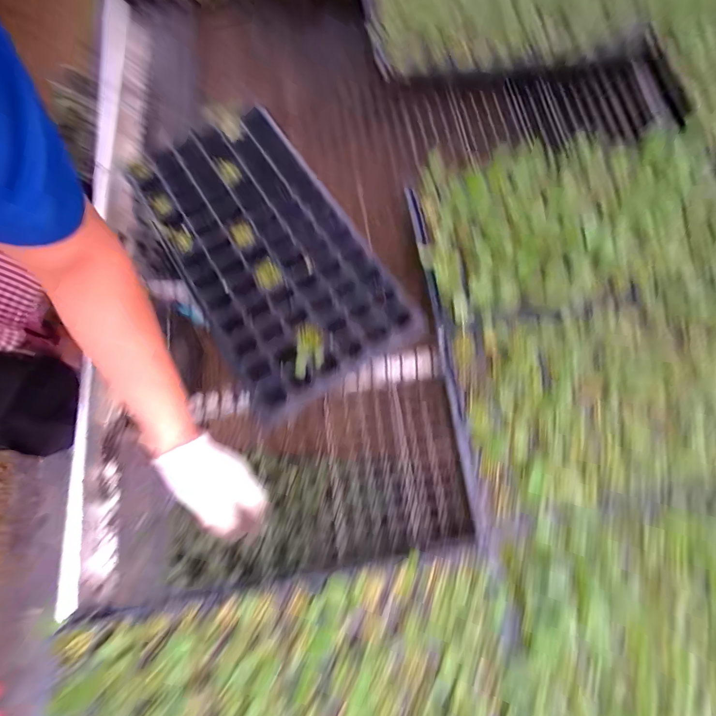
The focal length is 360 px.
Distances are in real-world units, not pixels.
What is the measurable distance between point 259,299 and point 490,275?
1.125 ft

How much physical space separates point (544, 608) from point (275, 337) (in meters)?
0.476

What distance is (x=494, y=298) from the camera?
517mm

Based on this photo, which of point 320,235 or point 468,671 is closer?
point 468,671

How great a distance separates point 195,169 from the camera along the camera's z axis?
0.601 metres

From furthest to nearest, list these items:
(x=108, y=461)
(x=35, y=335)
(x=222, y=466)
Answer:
(x=35, y=335)
(x=108, y=461)
(x=222, y=466)

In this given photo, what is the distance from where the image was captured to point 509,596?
426 millimetres

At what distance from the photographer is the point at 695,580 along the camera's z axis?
416 millimetres

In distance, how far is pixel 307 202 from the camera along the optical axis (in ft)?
1.894

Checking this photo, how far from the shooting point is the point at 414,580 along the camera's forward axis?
431mm

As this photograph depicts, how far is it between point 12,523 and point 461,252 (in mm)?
1130

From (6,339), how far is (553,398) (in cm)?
79.9

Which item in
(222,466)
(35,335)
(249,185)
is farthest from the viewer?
(35,335)

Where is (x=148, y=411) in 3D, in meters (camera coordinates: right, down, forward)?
(-0.214, 0.055, 0.365)

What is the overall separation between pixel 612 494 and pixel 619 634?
0.154 metres

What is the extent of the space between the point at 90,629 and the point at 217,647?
5.90 inches

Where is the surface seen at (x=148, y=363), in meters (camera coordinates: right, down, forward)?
(-0.210, 0.005, 0.359)

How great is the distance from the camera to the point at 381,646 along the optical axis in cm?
41.7

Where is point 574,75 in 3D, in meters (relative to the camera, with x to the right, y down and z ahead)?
(0.406, -0.528, 0.670)

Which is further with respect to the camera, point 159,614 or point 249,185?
point 249,185

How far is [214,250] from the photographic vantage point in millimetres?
558

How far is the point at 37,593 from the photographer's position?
76.8 cm
